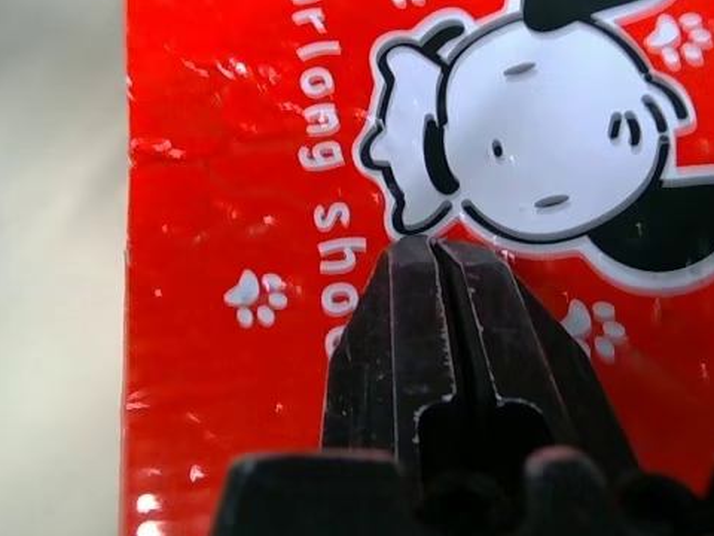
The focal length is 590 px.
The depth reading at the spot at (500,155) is 114 millimetres.
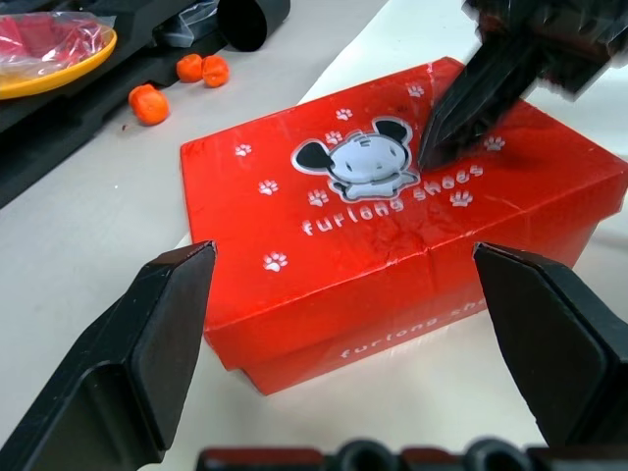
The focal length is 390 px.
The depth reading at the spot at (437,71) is 252 millimetres.
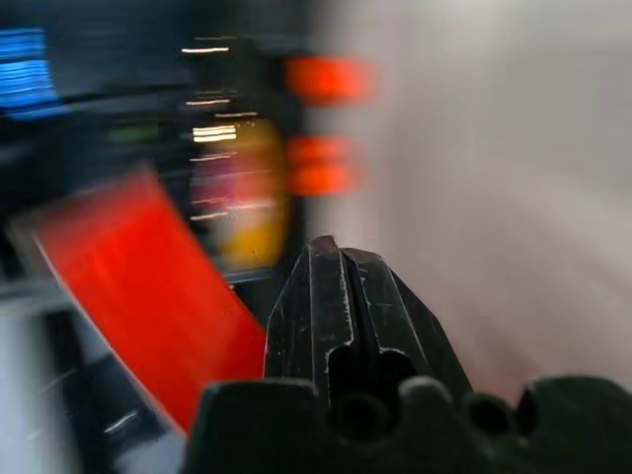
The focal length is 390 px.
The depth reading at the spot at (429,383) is 56 millimetres.
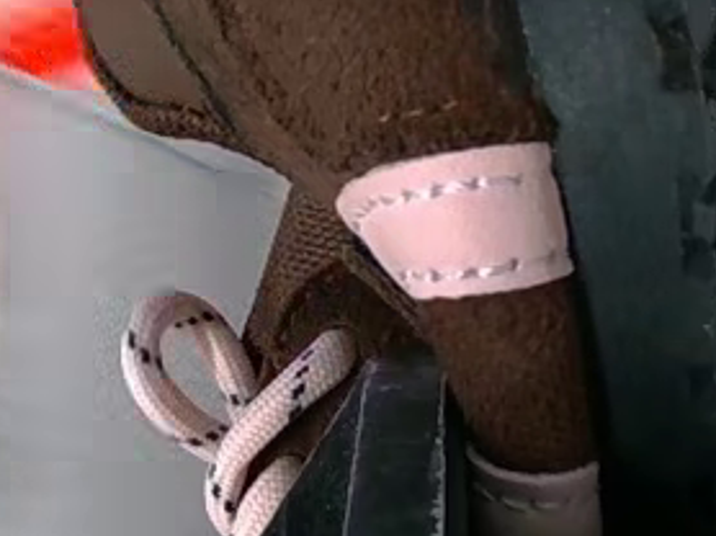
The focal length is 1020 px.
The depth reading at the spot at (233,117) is 82 millimetres.
